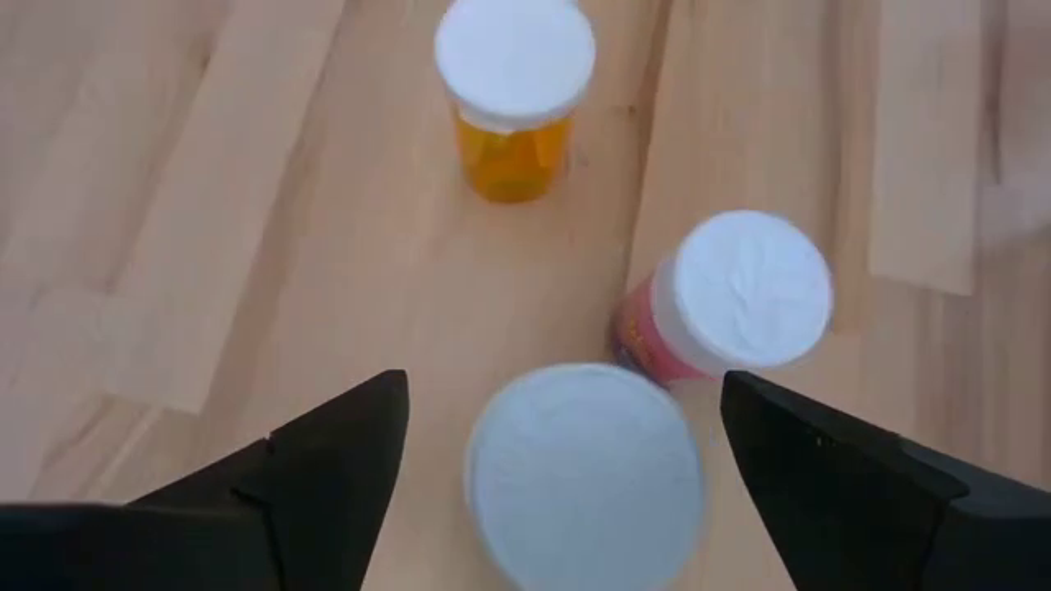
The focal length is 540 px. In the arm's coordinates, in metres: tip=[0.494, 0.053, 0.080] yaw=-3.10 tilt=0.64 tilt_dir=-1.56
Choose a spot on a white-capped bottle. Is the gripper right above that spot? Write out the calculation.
White-capped bottle: pixel (583, 473)
Going straight down, the gripper lands at: (574, 389)
Offset right in the picture ≈ -0.001 m
Offset up in the picture ≈ -0.016 m
Picture right, in the arm's axes = (cos(yaw), sin(yaw)) = (cos(-3.10), sin(-3.10)) = (-0.999, -0.042)
Picture up, in the arm's axes = (-sin(yaw), cos(yaw)) = (0.042, -0.999)
Move = offset right * picture right + offset up * picture up = -0.001 * (-0.999, -0.042) + (-0.016) * (0.042, -0.999) = (0.000, 0.016) m
New position = tip + move = (0.494, 0.053) + (0.000, 0.016) = (0.494, 0.069) m
Distance to move = sqrt(0.000^2 + 0.016^2) = 0.016 m
Lined up (within 0.02 m)? 0.016 < 0.02, so yes
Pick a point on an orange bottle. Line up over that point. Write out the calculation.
Orange bottle: pixel (513, 99)
Going straight down, the gripper lands at: (574, 389)
Offset right in the picture ≈ -0.014 m
Offset up in the picture ≈ 0.080 m
Picture right, in the arm's axes = (cos(yaw), sin(yaw)) = (cos(-3.10), sin(-3.10)) = (-0.999, -0.042)
Picture up, in the arm's axes = (-sin(yaw), cos(yaw)) = (0.042, -0.999)
Move = offset right * picture right + offset up * picture up = -0.014 * (-0.999, -0.042) + 0.080 * (0.042, -0.999) = (0.017, -0.079) m
New position = tip + move = (0.494, 0.053) + (0.017, -0.079) = (0.511, -0.026) m
Distance to move = sqrt(0.017^2 + (-0.079)^2) = 0.081 m
Lined up already (within 0.02 m)? 0.081 >= 0.02, so no
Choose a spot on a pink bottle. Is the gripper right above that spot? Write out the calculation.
Pink bottle: pixel (721, 309)
Going straight down, the gripper lands at: (574, 389)
Offset right in the picture ≈ 0.035 m
Offset up in the picture ≈ 0.019 m
Picture right, in the arm's axes = (cos(yaw), sin(yaw)) = (cos(-3.10), sin(-3.10)) = (-0.999, -0.042)
Picture up, in the arm's axes = (-sin(yaw), cos(yaw)) = (0.042, -0.999)
Move = offset right * picture right + offset up * picture up = 0.035 * (-0.999, -0.042) + 0.019 * (0.042, -0.999) = (-0.034, -0.020) m
New position = tip + move = (0.494, 0.053) + (-0.034, -0.020) = (0.460, 0.033) m
Distance to move = sqrt((-0.034)^2 + (-0.020)^2) = 0.039 m
Lined up (within 0.02 m)? 0.039 >= 0.02, so no
